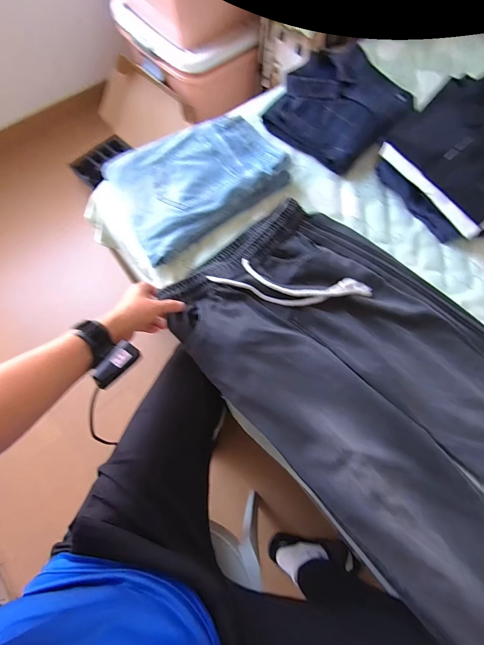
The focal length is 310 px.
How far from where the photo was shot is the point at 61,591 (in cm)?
38.0

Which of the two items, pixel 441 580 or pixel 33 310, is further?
pixel 33 310

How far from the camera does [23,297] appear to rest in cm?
161.4

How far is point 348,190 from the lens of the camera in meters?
0.715

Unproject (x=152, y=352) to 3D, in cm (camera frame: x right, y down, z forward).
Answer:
(-31.0, 10.3, 107.2)

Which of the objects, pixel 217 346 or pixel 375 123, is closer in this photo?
pixel 217 346

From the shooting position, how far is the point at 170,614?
0.353 m

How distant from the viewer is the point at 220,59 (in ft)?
3.522

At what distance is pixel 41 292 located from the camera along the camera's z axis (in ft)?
5.395

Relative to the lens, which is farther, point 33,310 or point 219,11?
point 33,310

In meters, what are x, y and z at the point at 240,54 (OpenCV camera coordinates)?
(-0.006, -0.934, 1.082)

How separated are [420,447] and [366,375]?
137 millimetres

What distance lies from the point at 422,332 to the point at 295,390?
26.8 cm

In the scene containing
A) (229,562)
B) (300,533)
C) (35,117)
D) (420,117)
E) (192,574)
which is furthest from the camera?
(35,117)

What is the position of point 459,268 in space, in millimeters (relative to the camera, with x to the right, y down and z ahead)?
(459, -115, 657)

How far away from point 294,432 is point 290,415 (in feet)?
0.096

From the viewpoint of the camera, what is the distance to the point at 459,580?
449 millimetres

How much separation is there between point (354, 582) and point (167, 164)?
118.5cm

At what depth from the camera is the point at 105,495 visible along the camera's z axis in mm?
468

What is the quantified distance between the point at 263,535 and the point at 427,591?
59.5 cm

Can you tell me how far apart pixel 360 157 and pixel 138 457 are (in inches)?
30.96

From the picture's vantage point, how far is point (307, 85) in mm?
725

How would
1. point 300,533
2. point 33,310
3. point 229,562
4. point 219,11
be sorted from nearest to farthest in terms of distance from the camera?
1. point 229,562
2. point 300,533
3. point 219,11
4. point 33,310
